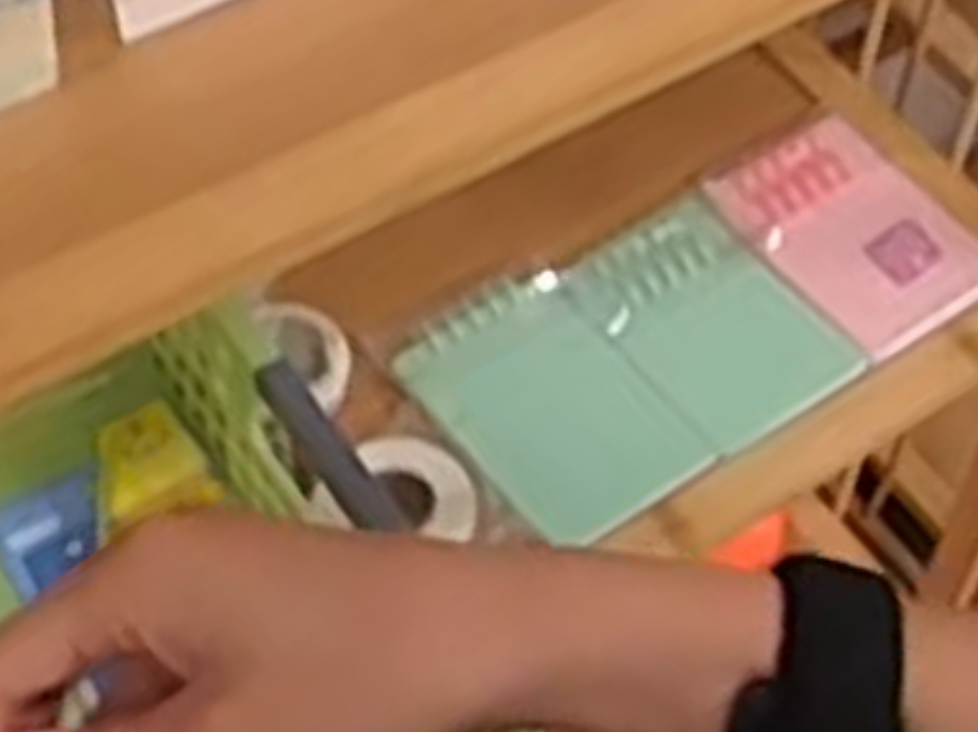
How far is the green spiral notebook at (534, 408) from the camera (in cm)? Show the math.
Edges: (457, 310), (642, 514)
Real span ≈ 10.3 cm
Span in the image = sqrt((642 - 457)^2 + (514 - 310)^2) = 275 px
Focal length ≈ 1980 px
Depth = focal length * real span / span in the image = 1980 * 10.3 / 275 = 74.2 cm
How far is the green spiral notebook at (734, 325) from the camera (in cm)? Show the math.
Edges: (624, 233), (801, 415)
Real span ≈ 9.9 cm
Span in the image = sqrt((801 - 624)^2 + (415 - 233)^2) = 254 px
Depth = focal length * real span / span in the image = 1980 * 9.9 / 254 = 77.2 cm
